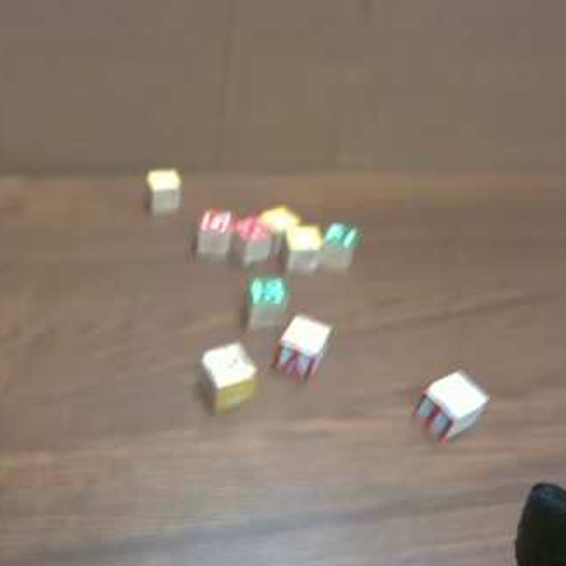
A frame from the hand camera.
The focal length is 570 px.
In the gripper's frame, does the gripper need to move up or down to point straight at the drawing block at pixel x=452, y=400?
down

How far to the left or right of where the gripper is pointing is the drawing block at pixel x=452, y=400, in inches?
right 6.7

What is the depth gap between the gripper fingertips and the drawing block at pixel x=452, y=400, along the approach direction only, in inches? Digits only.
10.3

